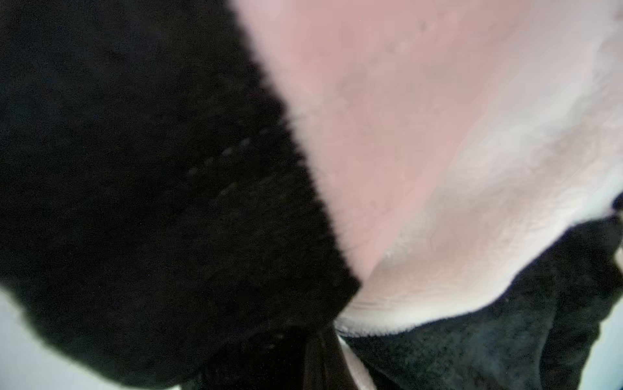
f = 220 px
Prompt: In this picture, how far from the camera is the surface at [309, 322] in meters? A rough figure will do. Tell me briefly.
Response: The z-distance from the camera to the surface at [309, 322] is 0.08 meters.

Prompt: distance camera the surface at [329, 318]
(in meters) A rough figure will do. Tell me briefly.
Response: The depth of the surface at [329, 318] is 0.08 meters.

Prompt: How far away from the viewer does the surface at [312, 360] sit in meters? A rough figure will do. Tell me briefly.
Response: Measured from the camera, the surface at [312, 360] is 0.07 meters away.

